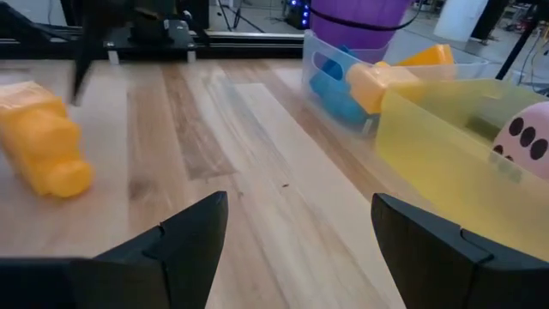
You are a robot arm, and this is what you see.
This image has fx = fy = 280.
Can you tell how far the yellow block at pixel (x=43, y=150) is from the camera (cm)?
Roughly 16.5 cm.

sideways move needed to align with the yellow block at pixel (x=43, y=150) (cm)?
Left: 14.8 cm.

